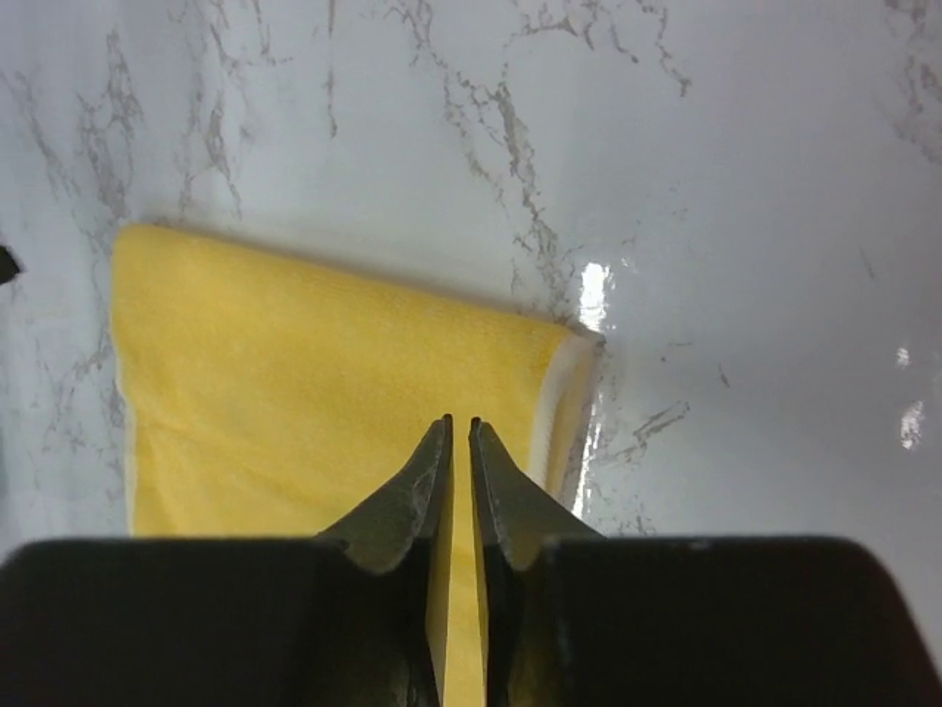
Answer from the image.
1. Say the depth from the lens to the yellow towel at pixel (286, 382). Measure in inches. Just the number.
9.6
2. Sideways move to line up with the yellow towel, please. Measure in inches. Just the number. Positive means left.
2.9
